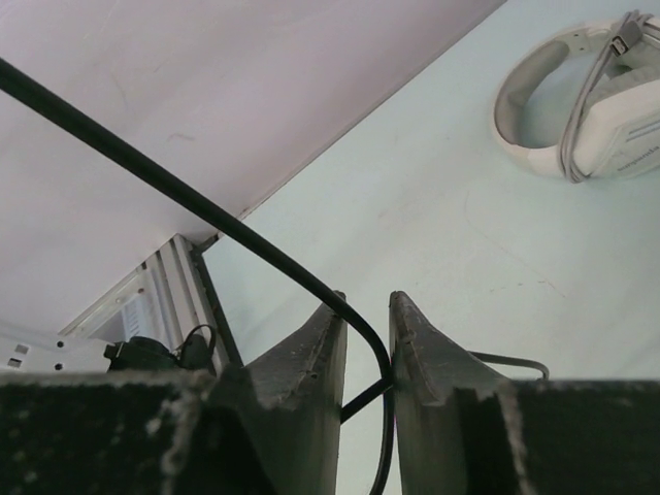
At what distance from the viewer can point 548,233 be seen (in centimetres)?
41.8

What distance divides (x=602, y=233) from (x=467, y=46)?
0.362 m

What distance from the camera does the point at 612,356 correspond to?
1.107 feet

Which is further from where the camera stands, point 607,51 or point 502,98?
point 502,98

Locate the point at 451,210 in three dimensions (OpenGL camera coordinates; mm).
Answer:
(137, 41, -490)

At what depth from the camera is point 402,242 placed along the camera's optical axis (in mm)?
502

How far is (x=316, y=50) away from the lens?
64.3 centimetres

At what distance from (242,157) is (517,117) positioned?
1.342ft

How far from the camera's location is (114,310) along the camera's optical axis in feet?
2.343

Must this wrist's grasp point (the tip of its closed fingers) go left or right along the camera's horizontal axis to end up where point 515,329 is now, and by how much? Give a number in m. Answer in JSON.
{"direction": "right", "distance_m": 0.155}

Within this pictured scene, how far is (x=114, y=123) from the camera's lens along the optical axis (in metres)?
0.600

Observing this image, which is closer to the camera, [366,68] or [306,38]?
[306,38]

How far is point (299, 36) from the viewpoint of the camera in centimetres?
62.4

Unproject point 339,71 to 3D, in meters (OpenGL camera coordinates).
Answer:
(0.016, 0.268, -0.678)

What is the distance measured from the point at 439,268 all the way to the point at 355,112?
1.222 ft

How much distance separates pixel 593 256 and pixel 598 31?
0.741ft

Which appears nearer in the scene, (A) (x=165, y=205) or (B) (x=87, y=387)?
(B) (x=87, y=387)

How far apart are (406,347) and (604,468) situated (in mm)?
75

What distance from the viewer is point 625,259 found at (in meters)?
0.368

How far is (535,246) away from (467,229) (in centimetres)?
7.5

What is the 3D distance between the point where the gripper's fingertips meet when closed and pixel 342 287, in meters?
0.366

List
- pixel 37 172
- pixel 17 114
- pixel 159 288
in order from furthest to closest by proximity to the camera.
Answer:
pixel 159 288 > pixel 37 172 > pixel 17 114

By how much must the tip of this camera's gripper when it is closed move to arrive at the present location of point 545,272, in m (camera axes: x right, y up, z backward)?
(0.189, -0.006, -0.251)

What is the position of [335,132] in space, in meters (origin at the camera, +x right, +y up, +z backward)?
(0.011, 0.191, -0.740)

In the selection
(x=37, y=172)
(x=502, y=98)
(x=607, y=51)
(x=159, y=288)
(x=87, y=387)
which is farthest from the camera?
(x=159, y=288)

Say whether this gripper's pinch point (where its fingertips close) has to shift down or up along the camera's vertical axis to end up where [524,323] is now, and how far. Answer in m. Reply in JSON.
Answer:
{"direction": "down", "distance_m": 0.050}

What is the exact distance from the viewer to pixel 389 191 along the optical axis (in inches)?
21.76
